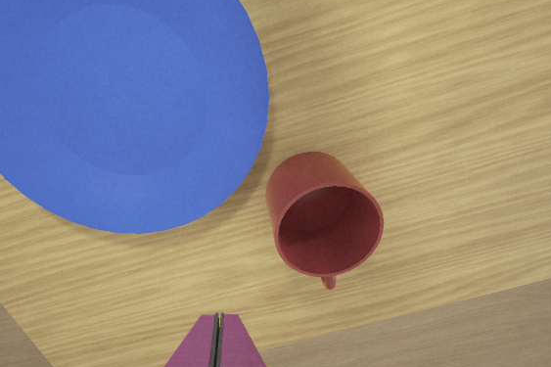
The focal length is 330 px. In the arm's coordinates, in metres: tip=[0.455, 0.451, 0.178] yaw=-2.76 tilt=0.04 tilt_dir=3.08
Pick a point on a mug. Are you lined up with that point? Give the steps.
Mug: pixel (322, 216)
Where the gripper would land: (226, 163)
Gap right in the image ≈ 0.097 m
Gap up in the image ≈ -0.065 m
Image right, in the arm's axes = (cos(yaw), sin(yaw)) = (cos(-2.76), sin(-2.76)) = (-0.928, -0.372)
Image up, in the arm's axes = (-sin(yaw), cos(yaw)) = (0.372, -0.928)
Move = gap right × image right + gap up × image up = 0.097 × (-0.928, -0.372) + (-0.065) × (0.372, -0.928) = (-0.114, 0.024) m
Goal = tip + move = (0.455, 0.451) + (-0.114, 0.024) = (0.341, 0.475) m
Distance to move = √((-0.114)² + 0.024²) = 0.116 m
Lined up (within 0.02 m)? 0.116 ≥ 0.02, so no
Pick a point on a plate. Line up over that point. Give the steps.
Plate: pixel (109, 84)
Where the gripper would land: (226, 163)
Gap right in the image ≈ -0.096 m
Gap up in the image ≈ 0.067 m
Image right, in the arm's axes = (cos(yaw), sin(yaw)) = (cos(-2.76), sin(-2.76)) = (-0.928, -0.372)
Image up, in the arm's axes = (-sin(yaw), cos(yaw)) = (0.372, -0.928)
Move = gap right × image right + gap up × image up = -0.096 × (-0.928, -0.372) + 0.067 × (0.372, -0.928) = (0.114, -0.026) m
Goal = tip + move = (0.455, 0.451) + (0.114, -0.026) = (0.569, 0.425) m
Distance to move = √(0.114² + (-0.026)²) = 0.117 m
Lined up already (within 0.02 m)? 0.117 ≥ 0.02, so no
